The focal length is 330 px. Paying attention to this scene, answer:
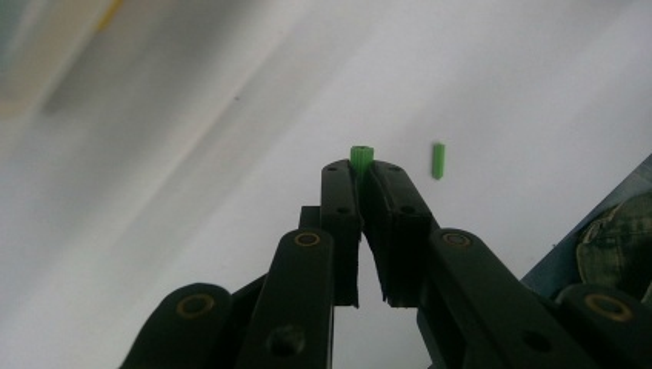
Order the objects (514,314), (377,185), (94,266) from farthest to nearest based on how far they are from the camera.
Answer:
(94,266), (377,185), (514,314)

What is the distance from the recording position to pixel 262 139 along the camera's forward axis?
0.237 m

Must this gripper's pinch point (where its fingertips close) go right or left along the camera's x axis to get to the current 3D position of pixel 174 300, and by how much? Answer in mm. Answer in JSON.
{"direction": "left", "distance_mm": 37}

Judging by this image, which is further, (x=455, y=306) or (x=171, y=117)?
(x=171, y=117)

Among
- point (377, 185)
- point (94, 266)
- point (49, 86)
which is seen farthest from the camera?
point (94, 266)

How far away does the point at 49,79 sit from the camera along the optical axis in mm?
207

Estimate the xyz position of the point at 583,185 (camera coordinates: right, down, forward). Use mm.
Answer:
(199, 1, 254)

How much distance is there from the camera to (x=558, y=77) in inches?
9.33

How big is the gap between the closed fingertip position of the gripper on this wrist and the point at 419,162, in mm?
147

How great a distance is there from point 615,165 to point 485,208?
105 mm

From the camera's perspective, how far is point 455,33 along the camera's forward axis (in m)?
0.228

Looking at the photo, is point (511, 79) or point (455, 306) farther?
point (511, 79)

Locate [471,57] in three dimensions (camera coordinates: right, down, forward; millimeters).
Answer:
(103, -88, 232)

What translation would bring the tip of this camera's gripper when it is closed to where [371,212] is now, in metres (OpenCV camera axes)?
(0.003, 0.002, -0.016)

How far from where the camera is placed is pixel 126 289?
252 millimetres

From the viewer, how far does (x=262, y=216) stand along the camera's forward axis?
247 millimetres

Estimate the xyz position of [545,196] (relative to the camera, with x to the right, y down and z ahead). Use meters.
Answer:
(0.170, 0.009, 0.254)

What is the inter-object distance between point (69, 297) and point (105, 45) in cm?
18.7

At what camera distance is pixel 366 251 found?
0.842 feet

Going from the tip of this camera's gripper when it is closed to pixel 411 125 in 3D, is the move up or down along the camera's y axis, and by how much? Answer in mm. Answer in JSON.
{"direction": "up", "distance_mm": 49}

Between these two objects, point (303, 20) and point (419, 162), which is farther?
point (419, 162)

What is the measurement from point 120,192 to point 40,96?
0.250 ft

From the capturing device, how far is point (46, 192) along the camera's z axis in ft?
0.773

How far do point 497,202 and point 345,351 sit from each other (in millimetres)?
170

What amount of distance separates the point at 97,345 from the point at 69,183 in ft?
0.424

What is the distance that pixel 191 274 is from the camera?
0.253m

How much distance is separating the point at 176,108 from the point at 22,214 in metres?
0.137
